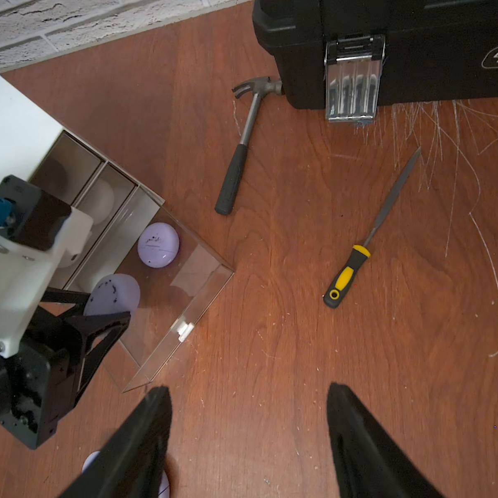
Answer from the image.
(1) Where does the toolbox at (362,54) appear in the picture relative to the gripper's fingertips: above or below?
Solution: Above.
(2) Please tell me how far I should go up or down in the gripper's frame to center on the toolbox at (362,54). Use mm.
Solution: 116 mm up.
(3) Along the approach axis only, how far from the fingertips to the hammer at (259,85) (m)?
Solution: 0.319 m.
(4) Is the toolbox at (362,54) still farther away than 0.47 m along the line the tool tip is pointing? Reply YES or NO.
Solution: NO.
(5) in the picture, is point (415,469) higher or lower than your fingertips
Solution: Lower.
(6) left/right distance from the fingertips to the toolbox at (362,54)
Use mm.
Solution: 89 mm right.
